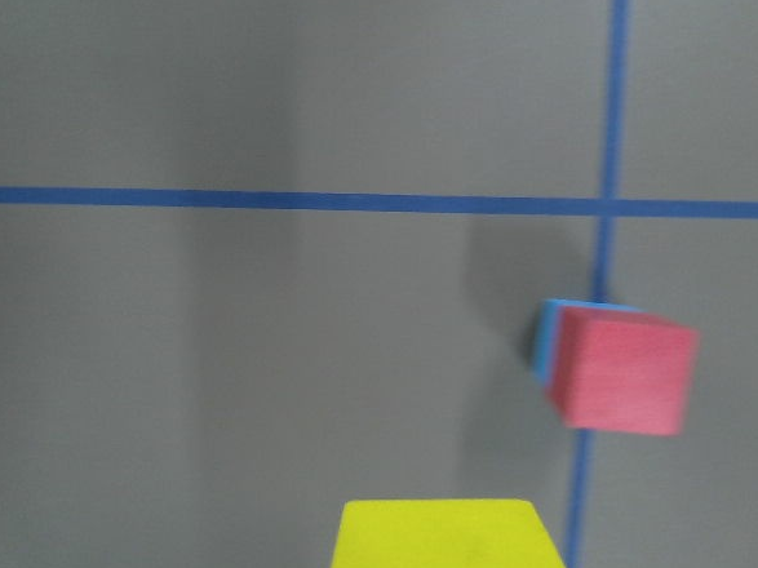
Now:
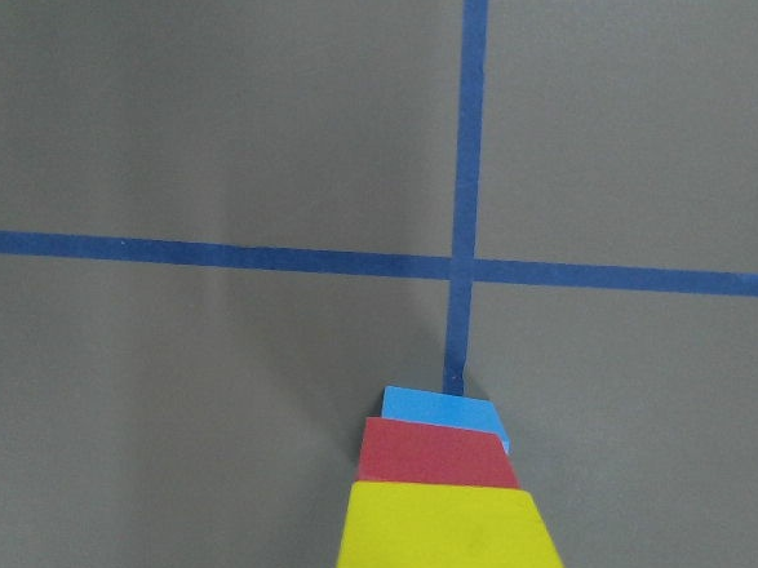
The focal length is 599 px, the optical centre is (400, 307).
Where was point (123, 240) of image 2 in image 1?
[242, 192]
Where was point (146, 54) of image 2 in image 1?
[260, 49]
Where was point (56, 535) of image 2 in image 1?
[188, 427]
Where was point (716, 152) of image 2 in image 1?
[693, 109]
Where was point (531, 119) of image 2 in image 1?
[551, 88]
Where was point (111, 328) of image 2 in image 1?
[233, 260]
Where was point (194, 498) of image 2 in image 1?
[297, 394]
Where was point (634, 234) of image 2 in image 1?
[633, 174]
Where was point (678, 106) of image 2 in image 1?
[663, 75]
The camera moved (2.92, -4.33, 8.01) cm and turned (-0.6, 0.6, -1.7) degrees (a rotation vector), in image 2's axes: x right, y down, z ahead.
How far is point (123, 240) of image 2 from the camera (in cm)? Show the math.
Same point in image 1: (242, 192)
Lens distortion: small
Corrected for the turn = (242, 192) rotated by (0.6, -0.6, 1.7) degrees = (239, 180)
Shift in x = 239 - 123 = 116 px
Pixels from centre = 239 - 400 = -161 px
Depth = (focal length × move right - pixels from centre × move ahead) / shift = (599 × 2.92 - (-161) × 8.01) / 116 = (1749.08 - (-1289.61)) / 116 = 3038.69 / 116 = 26.2 cm
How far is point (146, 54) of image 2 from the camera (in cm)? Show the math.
Same point in image 1: (260, 49)
Lens distortion: small
Corrected for the turn = (260, 49) rotated by (0.6, -0.6, 1.7) degrees = (261, 37)
Shift in x = 261 - 146 = 115 px
Pixels from centre = 261 - 400 = -139 px
Depth = (focal length × move right - pixels from centre × move ahead) / shift = (599 × 2.92 - (-139) × 8.01) / 115 = (1749.08 - (-1113.39)) / 115 = 2862.47 / 115 = 24.9 cm
